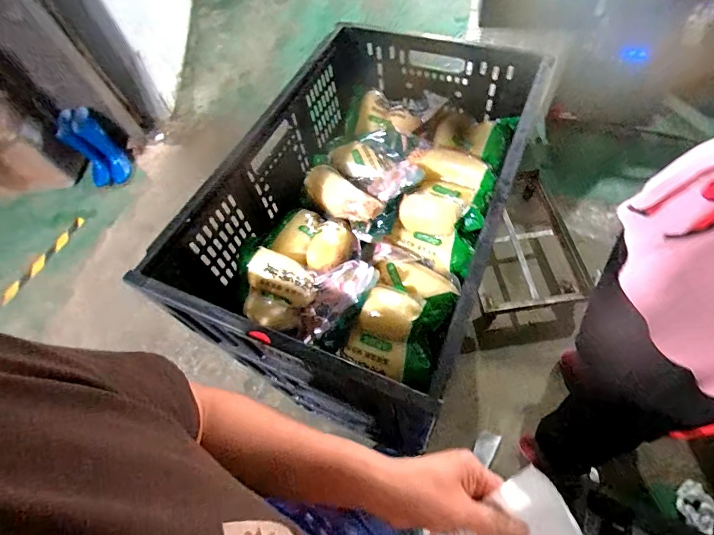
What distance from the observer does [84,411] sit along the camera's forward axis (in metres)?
0.199

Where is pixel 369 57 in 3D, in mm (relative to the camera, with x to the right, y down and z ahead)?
(27, -422, 744)

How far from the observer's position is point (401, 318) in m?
0.535

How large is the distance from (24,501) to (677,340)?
710mm

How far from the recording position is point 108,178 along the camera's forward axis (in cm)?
213.0

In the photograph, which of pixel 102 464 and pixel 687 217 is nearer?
pixel 102 464

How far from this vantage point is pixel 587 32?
132.6 centimetres

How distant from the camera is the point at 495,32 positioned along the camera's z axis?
1.415 metres

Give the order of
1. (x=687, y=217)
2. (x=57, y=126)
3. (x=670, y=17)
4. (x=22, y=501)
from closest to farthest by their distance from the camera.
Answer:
(x=22, y=501) → (x=687, y=217) → (x=670, y=17) → (x=57, y=126)

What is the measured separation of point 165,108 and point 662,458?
9.618ft

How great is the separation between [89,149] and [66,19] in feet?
1.972

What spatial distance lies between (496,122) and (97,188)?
2.246 m

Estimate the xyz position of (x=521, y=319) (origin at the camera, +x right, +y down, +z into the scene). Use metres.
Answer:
(0.622, 0.191, 1.411)

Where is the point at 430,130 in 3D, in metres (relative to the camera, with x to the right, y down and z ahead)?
(0.148, -0.273, 0.739)

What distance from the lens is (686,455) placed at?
113.3 centimetres

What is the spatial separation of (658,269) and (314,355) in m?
0.529

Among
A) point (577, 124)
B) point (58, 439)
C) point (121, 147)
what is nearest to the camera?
point (58, 439)

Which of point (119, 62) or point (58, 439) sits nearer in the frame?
point (58, 439)

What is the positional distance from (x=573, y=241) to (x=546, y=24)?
80.0 centimetres

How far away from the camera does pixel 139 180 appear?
2137 mm

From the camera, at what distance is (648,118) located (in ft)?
5.234

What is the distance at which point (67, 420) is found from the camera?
0.628 feet

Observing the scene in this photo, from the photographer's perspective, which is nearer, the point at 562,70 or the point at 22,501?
the point at 22,501
